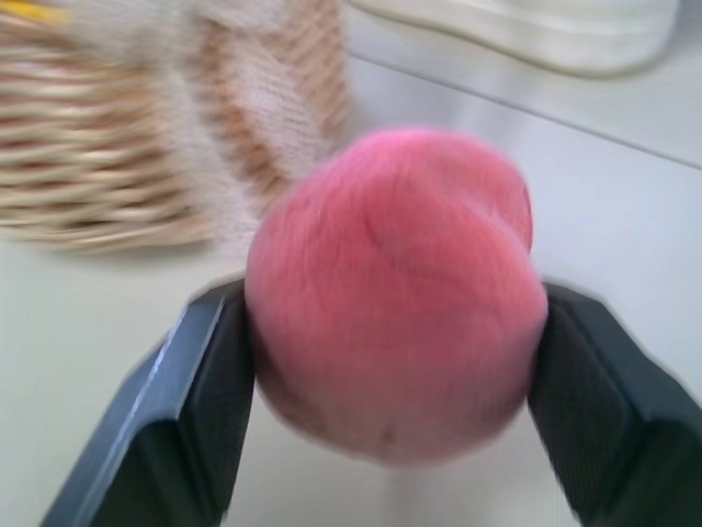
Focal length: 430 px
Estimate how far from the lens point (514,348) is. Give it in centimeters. Maybe 7.3 centimeters.
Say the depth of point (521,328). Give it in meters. Around 0.073 meters.
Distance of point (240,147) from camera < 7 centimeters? No
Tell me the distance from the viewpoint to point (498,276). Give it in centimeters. 7.2 centimeters.
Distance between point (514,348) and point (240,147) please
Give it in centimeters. Roughly 11.6 centimeters in a straight line.
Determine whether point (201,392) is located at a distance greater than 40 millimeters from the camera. Yes
